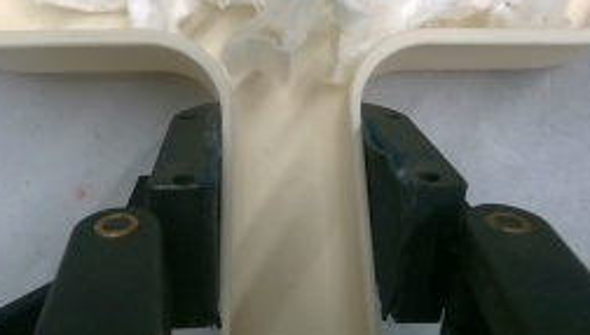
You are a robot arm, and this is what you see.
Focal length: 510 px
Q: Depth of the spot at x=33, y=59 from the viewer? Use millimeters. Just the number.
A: 90
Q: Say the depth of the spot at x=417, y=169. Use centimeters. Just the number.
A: 7.7
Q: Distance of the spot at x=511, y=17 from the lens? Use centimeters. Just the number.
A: 10.6
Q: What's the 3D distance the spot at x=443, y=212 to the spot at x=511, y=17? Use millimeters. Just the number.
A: 53
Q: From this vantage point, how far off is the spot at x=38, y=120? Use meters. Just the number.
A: 0.111
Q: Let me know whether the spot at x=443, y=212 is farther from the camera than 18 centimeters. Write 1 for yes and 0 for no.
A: 0
